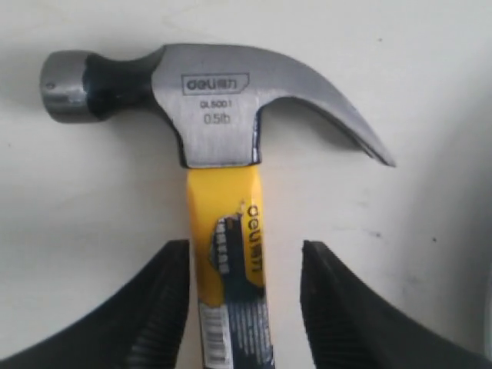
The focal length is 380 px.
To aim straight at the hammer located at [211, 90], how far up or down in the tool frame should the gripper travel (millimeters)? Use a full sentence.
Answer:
To line the gripper up with the hammer located at [211, 90] in its own frame, it must move 55 mm up.
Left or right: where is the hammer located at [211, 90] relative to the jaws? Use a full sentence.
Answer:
Compared with the jaws, the hammer located at [211, 90] is off to the left.
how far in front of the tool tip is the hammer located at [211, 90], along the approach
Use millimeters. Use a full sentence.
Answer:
The remaining forward travel before the fingers are even with the hammer located at [211, 90] is 6 mm.
